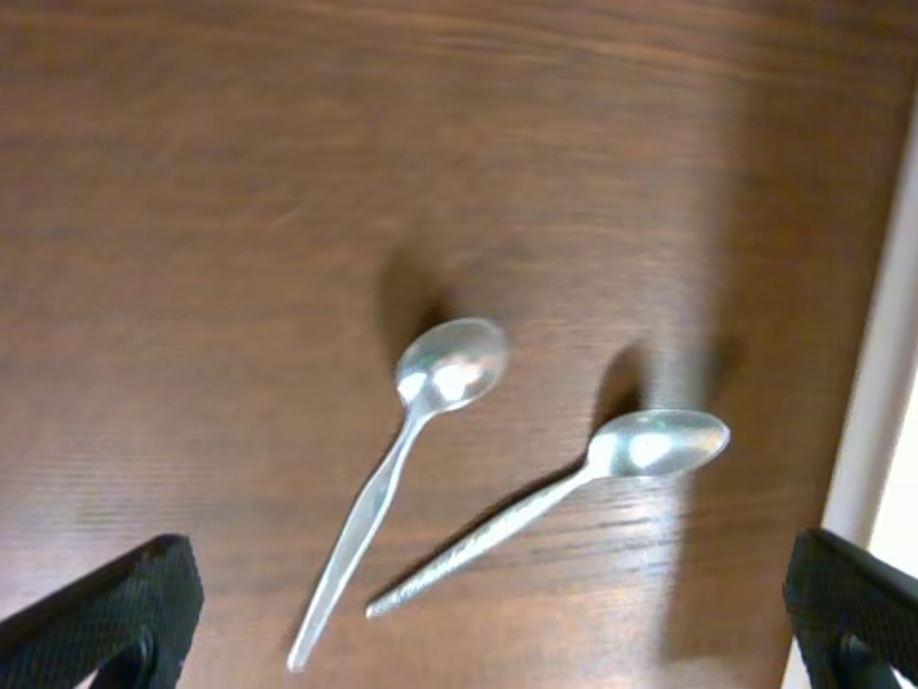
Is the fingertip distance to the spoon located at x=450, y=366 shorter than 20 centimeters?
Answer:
Yes.
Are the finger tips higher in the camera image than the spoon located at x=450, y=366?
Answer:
No.
